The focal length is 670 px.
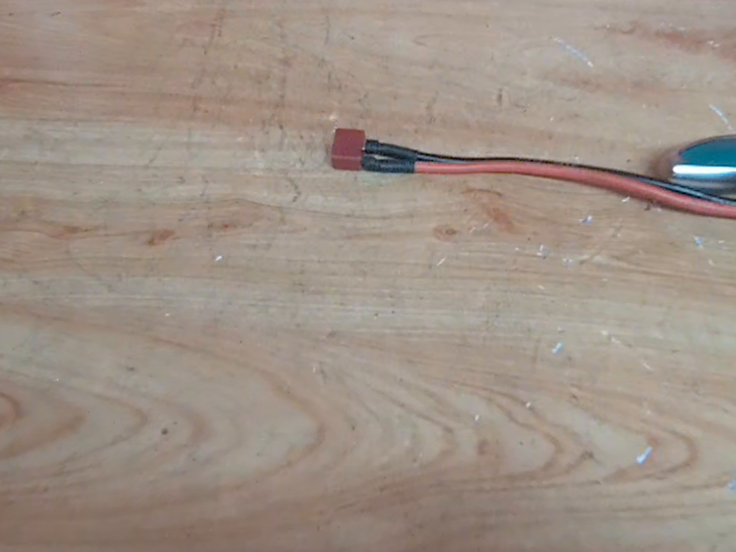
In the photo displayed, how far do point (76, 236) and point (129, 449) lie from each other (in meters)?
0.08

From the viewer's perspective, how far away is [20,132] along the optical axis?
26.5 centimetres

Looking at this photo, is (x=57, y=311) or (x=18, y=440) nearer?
(x=18, y=440)

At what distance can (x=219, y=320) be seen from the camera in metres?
0.21

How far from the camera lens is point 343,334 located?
20.1cm

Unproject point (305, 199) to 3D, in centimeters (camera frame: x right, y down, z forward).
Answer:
(-2.2, -2.5, 23.7)

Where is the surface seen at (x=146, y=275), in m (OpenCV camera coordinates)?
(-0.072, 0.000, 0.218)

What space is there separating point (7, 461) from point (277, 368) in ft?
0.25

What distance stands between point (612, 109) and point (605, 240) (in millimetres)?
67

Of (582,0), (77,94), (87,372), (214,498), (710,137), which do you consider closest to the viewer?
(214,498)

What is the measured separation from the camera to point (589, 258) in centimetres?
21.6

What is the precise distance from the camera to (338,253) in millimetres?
221

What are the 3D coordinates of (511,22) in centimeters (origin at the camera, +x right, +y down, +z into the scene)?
(6.5, -10.7, 30.2)

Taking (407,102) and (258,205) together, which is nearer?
(258,205)

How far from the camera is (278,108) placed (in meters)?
0.27

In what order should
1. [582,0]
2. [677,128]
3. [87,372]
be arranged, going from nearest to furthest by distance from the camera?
[87,372] → [677,128] → [582,0]

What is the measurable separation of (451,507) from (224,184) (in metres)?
0.14

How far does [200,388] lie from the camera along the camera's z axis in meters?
0.19

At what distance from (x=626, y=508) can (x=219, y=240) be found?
146mm

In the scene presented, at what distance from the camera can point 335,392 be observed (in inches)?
7.44

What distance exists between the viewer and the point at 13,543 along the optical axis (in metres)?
0.17

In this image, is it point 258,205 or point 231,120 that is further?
point 231,120

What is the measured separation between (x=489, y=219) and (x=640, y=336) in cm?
6.1
